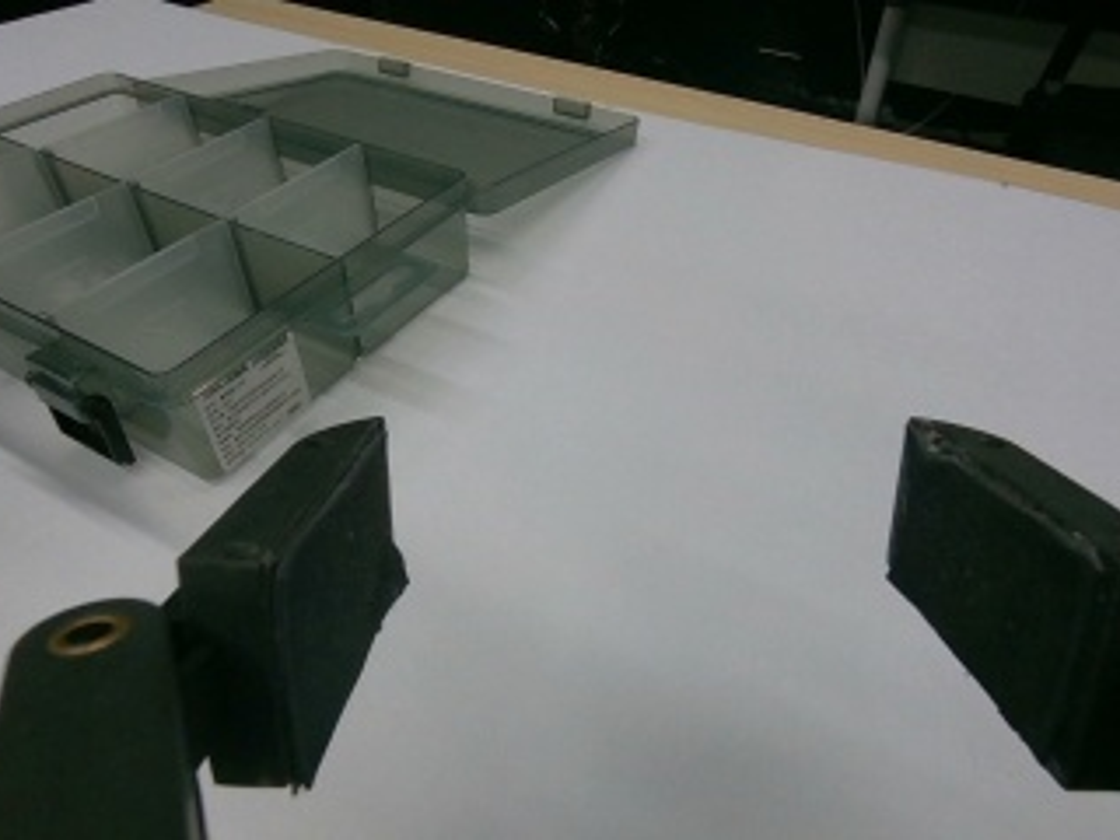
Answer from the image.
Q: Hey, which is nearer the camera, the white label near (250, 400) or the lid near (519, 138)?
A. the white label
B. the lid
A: A
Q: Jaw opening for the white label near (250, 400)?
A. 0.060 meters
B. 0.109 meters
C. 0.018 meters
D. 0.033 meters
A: D
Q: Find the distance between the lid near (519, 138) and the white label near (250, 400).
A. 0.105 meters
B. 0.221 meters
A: B
